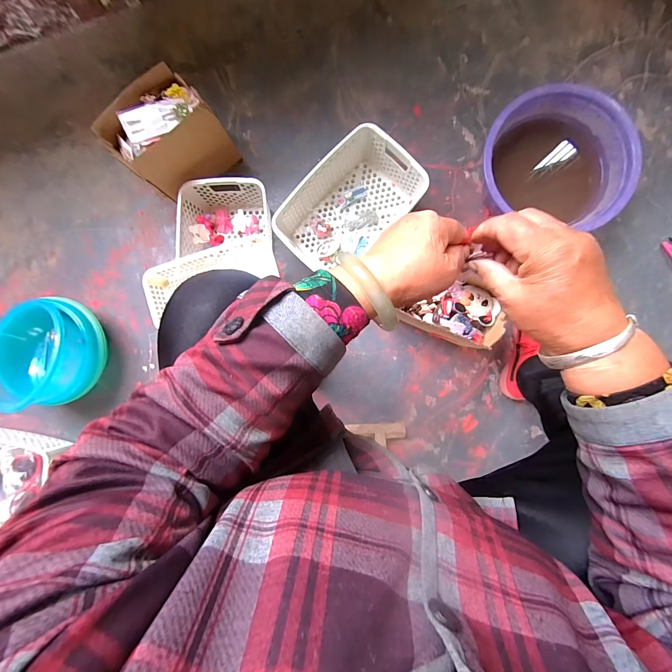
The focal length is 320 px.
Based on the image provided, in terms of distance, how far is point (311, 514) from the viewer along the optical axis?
20.5 centimetres

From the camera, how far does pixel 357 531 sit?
19.9 cm

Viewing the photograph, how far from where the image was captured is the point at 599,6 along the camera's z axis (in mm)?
744

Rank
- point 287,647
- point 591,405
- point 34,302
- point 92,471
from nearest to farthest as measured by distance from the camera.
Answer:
point 287,647 < point 92,471 < point 591,405 < point 34,302

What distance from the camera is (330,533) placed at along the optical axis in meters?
0.19

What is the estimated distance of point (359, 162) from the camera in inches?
28.47

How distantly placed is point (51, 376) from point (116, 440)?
0.63 meters

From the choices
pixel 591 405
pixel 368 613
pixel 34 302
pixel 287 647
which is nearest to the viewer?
pixel 287 647

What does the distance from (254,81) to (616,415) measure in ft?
3.12

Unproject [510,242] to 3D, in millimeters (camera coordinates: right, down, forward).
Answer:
(128, -68, 231)

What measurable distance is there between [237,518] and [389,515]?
0.330 ft

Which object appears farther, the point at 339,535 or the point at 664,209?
the point at 664,209

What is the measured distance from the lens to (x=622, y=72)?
2.416 feet

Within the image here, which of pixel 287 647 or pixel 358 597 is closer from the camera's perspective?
pixel 287 647

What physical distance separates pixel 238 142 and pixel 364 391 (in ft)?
2.20

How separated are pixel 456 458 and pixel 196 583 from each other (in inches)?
27.22

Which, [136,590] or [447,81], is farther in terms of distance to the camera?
[447,81]

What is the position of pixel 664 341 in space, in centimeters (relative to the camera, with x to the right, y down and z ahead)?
(74.5, 1.3, 71.6)

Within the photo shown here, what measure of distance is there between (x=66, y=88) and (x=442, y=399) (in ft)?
3.92

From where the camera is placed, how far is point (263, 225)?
75.7cm

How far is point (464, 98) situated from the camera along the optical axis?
744 millimetres

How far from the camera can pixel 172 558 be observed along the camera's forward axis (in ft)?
0.54

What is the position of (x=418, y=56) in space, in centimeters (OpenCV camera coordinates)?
(19.5, -66.3, 75.0)
